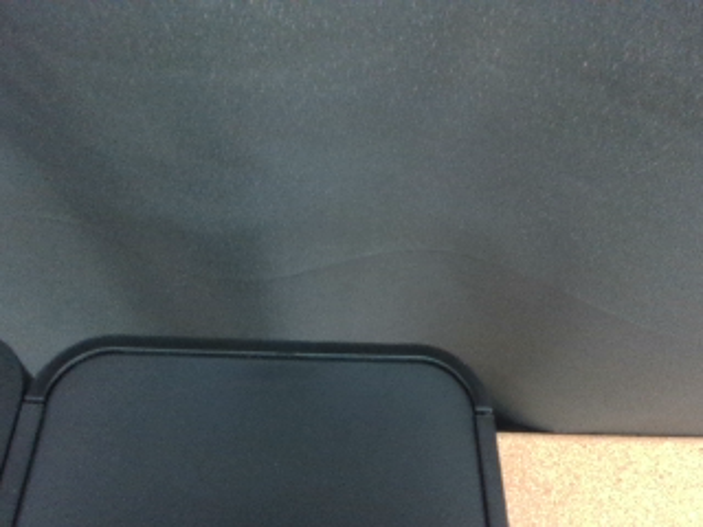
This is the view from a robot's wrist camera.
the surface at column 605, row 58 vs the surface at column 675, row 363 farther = surface at column 675, row 363
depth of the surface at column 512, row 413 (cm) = 49.8
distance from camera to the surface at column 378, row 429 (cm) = 17.5
